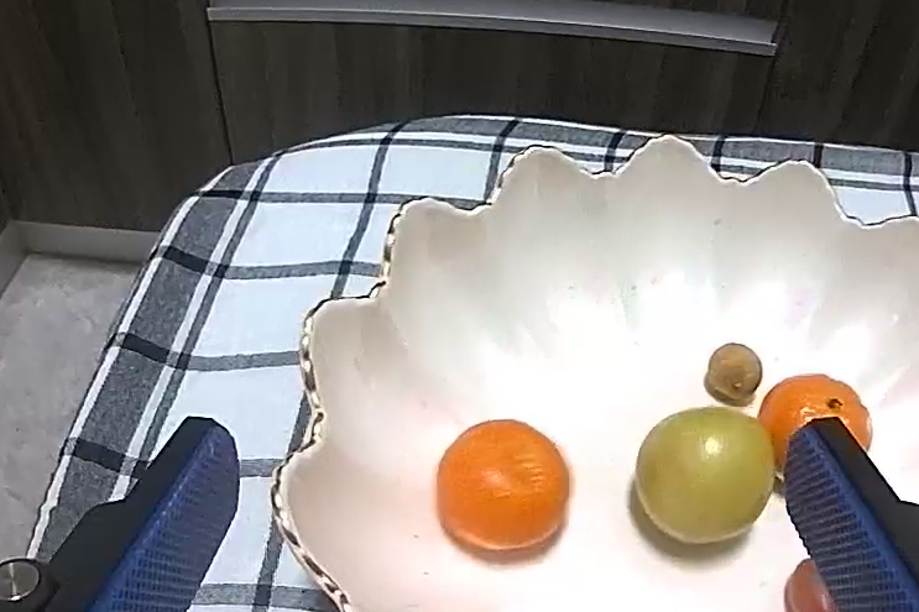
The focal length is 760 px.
After turning the image 90 degrees clockwise, is the green fruit near column 708, row 458 below or above the mandarin near column 502, row 474? Answer: below
If someone behind the camera can't find the mandarin near column 502, row 474, should I say check to the left or right of the green fruit near column 708, row 458? Answer: left
